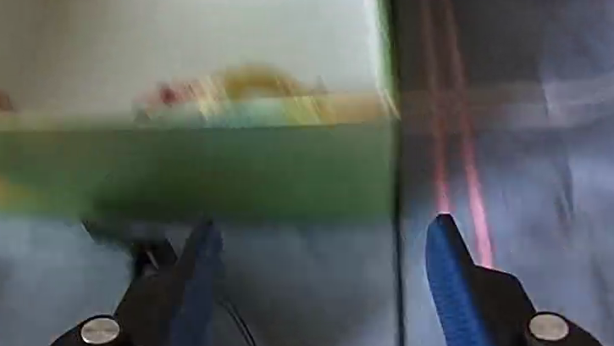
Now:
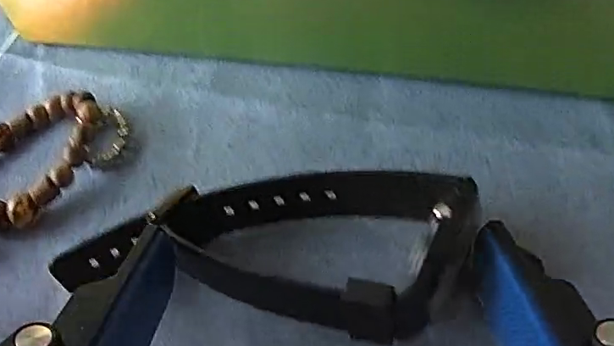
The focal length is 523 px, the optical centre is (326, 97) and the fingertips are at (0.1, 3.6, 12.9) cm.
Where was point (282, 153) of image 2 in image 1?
[77, 290]
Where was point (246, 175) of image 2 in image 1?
[56, 306]
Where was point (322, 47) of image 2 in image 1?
[103, 208]
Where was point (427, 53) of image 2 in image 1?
[178, 204]
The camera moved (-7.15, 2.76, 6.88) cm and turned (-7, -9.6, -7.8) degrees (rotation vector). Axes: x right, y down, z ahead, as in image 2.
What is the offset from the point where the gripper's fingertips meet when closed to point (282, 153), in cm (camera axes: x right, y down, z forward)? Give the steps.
Same point in image 1: (77, 290)
Lens distortion: too large to triangulate
Depth: about 15.7 cm
Right of the camera = (x - centre x) * depth / focal length = (282 - 326) * 15.7 / 523 = -1.3 cm
Down from the camera = (y - centre y) * depth / focal length = (153 - 97) * 15.7 / 523 = 1.7 cm
From the fingertips = (right, down, depth) - fingertips = (-1.3, 1.7, 15.7) - (0.1, 3.6, 12.9) = (-1.4, -1.9, 2.8) cm
Is that point where the fingertips would close? no
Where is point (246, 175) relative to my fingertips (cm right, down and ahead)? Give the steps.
Same point in image 1: (56, 306)
Lens distortion: too large to triangulate
Depth: about 15.3 cm
Right of the camera = (x - centre x) * depth / focal length = (246 - 326) * 15.3 / 523 = -2.3 cm
Down from the camera = (y - centre y) * depth / focal length = (175 - 97) * 15.3 / 523 = 2.3 cm
From the fingertips = (right, down, depth) - fingertips = (-2.3, 2.3, 15.3) - (0.1, 3.6, 12.9) = (-2.4, -1.3, 2.4) cm
Is that point where the fingertips would close? no
